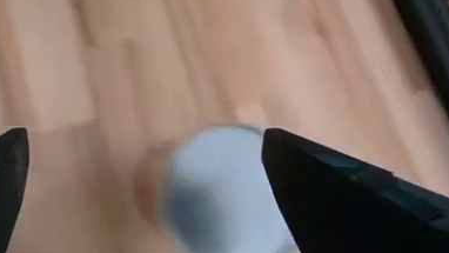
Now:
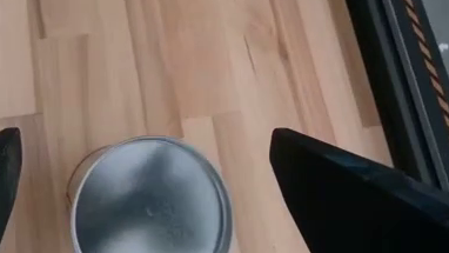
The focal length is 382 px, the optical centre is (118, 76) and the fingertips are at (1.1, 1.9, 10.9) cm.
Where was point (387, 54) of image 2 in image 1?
[424, 17]
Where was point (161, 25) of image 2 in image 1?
[201, 22]
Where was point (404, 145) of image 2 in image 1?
out of view
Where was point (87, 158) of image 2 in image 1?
[149, 155]
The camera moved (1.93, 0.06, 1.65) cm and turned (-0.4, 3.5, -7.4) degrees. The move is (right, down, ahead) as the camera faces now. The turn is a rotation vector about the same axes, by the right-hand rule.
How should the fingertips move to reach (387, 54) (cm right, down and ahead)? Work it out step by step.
Match in image 1: (424, 17)
Lens distortion: small
With the camera's turn undone = (424, 17) rotated by (0.4, -3.5, 7.4) degrees = (393, 54)
Shift in x = 393 − 387 = 6 px, too small to triangulate
Estimated depth ≈ 28.8 cm
Right of the camera ≈ 20.6 cm
Down from the camera ≈ -1.7 cm
Offset = (right, down, depth) − fingertips = (20.6, -1.7, 28.8) − (1.1, 1.9, 10.9) = (19.5, -3.6, 17.9) cm
Between the fingers? no
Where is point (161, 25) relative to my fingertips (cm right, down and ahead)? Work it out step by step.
Match in image 1: (201, 22)
Lens distortion: small
With the camera's turn undone = (201, 22) rotated by (0.4, -3.5, 7.4) degrees = (183, 29)
Shift in x = 183 − 161 = 22 px
Pixels from centre = 183 − 118 = 65 px
Depth = (focal length × move right − pixels from centre × move ahead) ÷ shift = (382 × 1.93 − 65 × 1.65) ÷ 22 = (737.26 − 107.25) ÷ 22 = 630.01 ÷ 22 = 28.6 cm
Right of the camera = (x − centre x) × depth ÷ focal length = (161 − 118) × 28.6 ÷ 382 = 3.2 cm
Down from the camera = (y − centre y) × depth ÷ focal length = (25 − 76) × 28.6 ÷ 382 = -3.8 cm
Offset = (right, down, depth) − fingertips = (3.2, -3.8, 28.6) − (1.1, 1.9, 10.9) = (2.1, -5.7, 17.7) cm
Between the fingers? no
